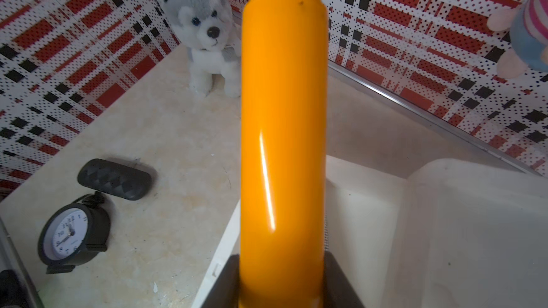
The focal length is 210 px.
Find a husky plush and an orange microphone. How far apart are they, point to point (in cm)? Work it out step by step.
Husky plush: pixel (203, 25), depth: about 37.8 cm
Orange microphone: pixel (282, 130), depth: about 8.0 cm
Difference in the image plane: about 24.5 cm
Depth difference = 37.8 - 8.0 = 29.8 cm
Distance = sqrt(difference in the image plane^2 + depth difference^2) = sqrt(24.5^2 + 29.8^2) = 38.6 cm
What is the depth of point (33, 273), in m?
0.41
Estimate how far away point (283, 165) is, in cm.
8.0
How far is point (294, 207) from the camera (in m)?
0.08
